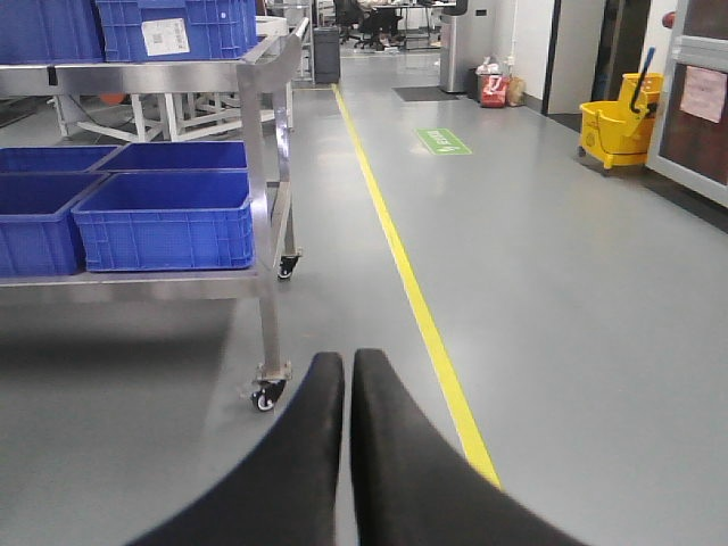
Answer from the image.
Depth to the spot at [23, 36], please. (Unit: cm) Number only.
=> 123.0
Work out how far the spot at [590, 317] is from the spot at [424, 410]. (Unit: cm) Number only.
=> 74.6
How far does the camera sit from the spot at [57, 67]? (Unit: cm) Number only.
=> 111.3
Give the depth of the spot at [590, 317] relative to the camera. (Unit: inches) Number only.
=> 74.0
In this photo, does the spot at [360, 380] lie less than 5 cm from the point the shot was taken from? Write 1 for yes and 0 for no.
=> 0
